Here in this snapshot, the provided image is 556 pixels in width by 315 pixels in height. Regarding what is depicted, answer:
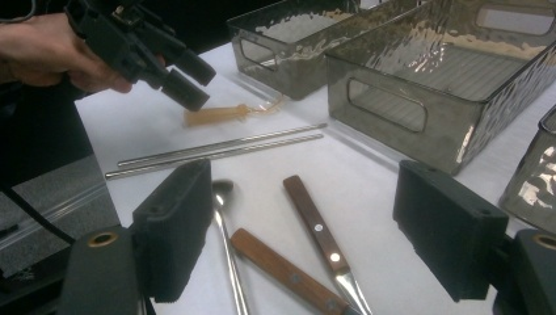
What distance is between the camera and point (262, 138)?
32.4 cm

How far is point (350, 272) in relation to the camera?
19.1cm

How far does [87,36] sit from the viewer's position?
23.4 centimetres

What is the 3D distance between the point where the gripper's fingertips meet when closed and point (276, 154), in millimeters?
190

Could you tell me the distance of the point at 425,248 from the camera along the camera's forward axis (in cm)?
8.8

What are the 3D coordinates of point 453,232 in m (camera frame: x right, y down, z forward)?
(0.047, 0.020, 0.076)

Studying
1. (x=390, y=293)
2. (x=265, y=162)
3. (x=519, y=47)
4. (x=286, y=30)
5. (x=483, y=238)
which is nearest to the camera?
(x=483, y=238)

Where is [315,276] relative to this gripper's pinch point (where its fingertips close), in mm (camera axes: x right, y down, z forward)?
(18, 77, 87)

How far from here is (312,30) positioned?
527 millimetres

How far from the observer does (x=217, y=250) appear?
0.23 meters

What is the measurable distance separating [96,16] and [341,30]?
26.7cm

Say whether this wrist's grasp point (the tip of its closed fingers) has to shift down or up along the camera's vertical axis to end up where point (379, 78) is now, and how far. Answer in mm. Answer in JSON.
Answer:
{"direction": "up", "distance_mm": 75}

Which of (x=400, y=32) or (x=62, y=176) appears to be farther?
(x=62, y=176)

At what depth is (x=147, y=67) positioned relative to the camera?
0.801 ft

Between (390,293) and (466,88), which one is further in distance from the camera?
(466,88)

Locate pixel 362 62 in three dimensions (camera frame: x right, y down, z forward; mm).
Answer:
(99, -111, 333)

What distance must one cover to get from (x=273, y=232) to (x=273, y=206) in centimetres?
2.7

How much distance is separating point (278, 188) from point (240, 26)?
0.28 m

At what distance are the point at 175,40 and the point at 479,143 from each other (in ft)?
1.01

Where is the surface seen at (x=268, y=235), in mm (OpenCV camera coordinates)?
(-8, 63, 229)

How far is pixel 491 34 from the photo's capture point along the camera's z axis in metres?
0.39

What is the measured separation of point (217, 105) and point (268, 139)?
11.5 centimetres

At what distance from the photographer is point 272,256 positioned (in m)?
0.20

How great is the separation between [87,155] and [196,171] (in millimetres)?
1498

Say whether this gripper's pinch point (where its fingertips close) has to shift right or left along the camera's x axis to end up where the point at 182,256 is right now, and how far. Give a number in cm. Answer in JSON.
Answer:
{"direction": "left", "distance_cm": 3.3}

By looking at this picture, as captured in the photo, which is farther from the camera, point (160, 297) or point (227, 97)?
point (227, 97)

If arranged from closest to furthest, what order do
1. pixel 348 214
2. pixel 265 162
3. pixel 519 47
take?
pixel 348 214, pixel 265 162, pixel 519 47
